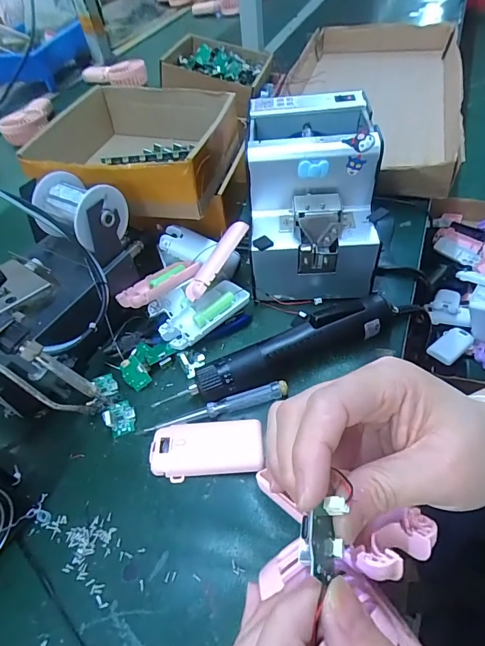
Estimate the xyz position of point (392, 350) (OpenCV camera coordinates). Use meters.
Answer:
(0.148, 0.027, 0.386)

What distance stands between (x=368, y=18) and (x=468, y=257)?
161.2 centimetres

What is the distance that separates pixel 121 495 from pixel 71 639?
93mm

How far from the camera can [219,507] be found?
0.307 metres

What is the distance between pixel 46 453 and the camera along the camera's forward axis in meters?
0.349

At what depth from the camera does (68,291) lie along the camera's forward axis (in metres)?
0.378

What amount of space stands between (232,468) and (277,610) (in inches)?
7.33

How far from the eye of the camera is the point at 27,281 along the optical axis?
362 millimetres

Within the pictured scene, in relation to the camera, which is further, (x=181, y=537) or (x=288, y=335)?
(x=288, y=335)

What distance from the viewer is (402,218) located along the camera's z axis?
1.656ft

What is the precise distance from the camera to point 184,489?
317 millimetres

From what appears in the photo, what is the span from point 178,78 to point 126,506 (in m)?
0.627

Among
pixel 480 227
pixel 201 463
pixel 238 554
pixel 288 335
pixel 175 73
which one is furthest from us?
pixel 480 227

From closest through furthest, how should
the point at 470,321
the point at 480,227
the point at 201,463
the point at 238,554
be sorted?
the point at 238,554 → the point at 201,463 → the point at 470,321 → the point at 480,227

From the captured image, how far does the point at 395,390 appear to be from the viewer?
175mm

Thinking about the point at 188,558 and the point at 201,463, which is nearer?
the point at 188,558

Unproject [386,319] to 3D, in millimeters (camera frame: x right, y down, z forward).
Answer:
(140, -3, 382)

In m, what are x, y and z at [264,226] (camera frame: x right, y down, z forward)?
(0.023, -0.102, 0.412)

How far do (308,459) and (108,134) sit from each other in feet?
1.850

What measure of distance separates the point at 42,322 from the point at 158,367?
0.114 m

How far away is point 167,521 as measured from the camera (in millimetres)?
305

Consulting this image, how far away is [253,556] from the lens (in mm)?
283

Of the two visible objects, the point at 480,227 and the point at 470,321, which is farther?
the point at 480,227
